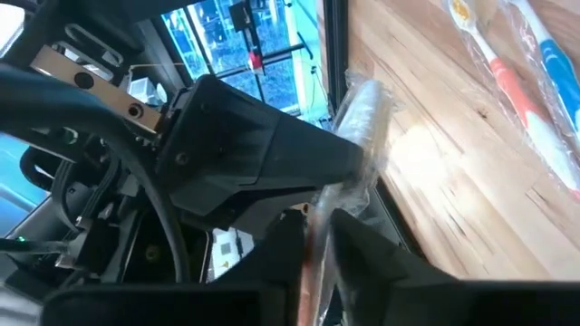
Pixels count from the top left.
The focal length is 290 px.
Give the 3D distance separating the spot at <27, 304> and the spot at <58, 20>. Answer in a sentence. The spot at <58, 20> lies at a distance from the spot at <27, 304> of about 14.6 cm.
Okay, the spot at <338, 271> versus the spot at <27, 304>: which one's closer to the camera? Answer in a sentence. Of the spot at <338, 271> and the spot at <27, 304>, the one in front from the camera's view is the spot at <338, 271>.
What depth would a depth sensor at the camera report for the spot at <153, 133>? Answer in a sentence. The spot at <153, 133> lies at roughly 12.4 cm from the camera.
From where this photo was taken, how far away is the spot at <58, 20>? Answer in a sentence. The picture puts the spot at <58, 20> at a depth of 10.9 cm.
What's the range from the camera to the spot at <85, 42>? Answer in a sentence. The distance between the lens and the spot at <85, 42> is 11.8 cm.
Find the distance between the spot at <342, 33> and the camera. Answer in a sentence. The spot at <342, 33> lies at roughly 52.4 cm from the camera.
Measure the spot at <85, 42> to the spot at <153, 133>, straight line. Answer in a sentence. Taking depth into account, the spot at <85, 42> and the spot at <153, 133> are 4.5 cm apart.
